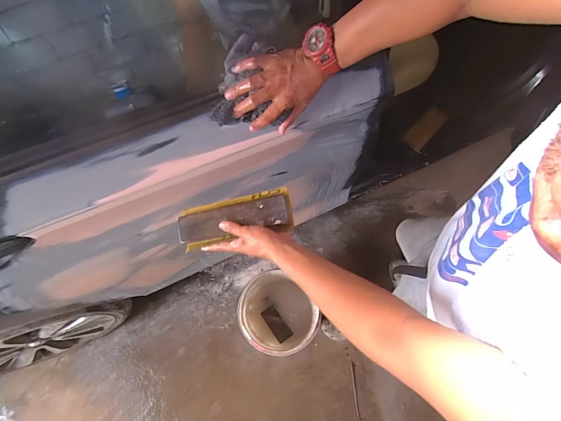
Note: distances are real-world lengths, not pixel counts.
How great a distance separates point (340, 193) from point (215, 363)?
3.011 feet

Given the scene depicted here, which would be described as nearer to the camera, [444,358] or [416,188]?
[444,358]

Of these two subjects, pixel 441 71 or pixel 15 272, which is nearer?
pixel 15 272

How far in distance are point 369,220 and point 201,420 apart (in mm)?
1141

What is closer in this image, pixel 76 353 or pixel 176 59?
pixel 176 59

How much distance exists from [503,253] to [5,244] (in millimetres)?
720

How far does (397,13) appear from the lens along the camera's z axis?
414 mm

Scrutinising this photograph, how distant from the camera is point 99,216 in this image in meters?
0.585

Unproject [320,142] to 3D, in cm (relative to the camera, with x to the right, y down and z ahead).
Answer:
(9.5, -15.9, 73.3)

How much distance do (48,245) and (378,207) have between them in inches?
53.79

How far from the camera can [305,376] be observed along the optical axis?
52.96 inches

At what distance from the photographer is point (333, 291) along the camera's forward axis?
0.458 metres

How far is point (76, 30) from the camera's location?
1.235m

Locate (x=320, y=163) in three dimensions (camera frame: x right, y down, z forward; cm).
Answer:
(10.2, -12.0, 79.1)

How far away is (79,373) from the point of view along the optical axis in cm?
133.8

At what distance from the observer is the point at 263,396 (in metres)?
1.325

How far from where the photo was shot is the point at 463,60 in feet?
3.951

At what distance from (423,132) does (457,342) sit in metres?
1.209

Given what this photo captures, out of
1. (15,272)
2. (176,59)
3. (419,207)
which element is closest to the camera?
(15,272)

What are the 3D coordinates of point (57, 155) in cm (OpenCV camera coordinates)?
(-36.2, -8.9, 50.6)

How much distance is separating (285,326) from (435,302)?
34.83 inches

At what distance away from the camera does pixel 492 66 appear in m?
1.232

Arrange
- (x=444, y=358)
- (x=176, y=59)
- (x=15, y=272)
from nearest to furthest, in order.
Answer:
(x=444, y=358) → (x=15, y=272) → (x=176, y=59)
